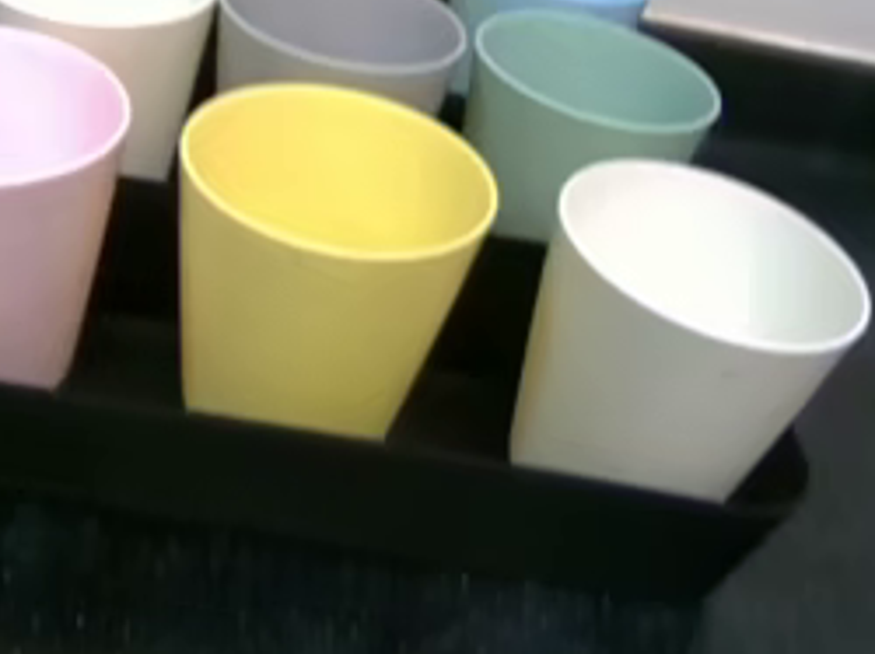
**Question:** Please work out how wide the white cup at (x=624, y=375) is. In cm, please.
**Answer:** 6.6 cm

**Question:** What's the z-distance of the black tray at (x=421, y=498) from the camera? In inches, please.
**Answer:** 11.0 in

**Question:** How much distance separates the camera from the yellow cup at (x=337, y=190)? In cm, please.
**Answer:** 31.2 cm

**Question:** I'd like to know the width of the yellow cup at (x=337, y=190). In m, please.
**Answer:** 0.066 m

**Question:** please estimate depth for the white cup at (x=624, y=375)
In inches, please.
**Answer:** 10.0 in

